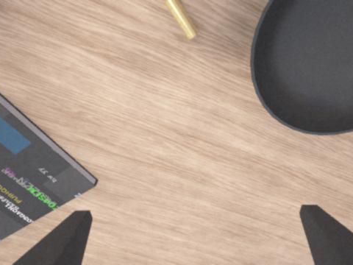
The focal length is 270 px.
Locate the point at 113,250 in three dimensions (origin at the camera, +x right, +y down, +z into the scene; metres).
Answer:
(-0.103, 0.194, 0.444)

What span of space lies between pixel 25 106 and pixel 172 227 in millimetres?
258

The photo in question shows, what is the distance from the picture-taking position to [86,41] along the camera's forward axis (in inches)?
10.56

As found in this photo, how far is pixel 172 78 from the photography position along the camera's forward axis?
283 millimetres

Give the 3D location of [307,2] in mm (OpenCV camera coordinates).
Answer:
(119, -117, 232)

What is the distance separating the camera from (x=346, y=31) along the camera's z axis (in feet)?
0.80

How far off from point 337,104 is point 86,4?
10.52 inches

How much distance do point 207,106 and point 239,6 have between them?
106 millimetres

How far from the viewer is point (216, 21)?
0.25 meters

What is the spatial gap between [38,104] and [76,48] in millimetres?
83

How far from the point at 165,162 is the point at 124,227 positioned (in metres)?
0.14

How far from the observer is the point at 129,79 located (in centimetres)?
28.6

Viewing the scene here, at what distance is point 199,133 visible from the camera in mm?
317

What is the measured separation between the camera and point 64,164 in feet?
1.10

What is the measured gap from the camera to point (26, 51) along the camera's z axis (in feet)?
0.91

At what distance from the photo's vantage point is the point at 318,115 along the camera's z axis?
0.879 ft

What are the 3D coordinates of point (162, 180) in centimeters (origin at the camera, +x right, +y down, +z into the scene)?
(-1.8, 6.4, 35.8)

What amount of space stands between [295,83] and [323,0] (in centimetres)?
7.8
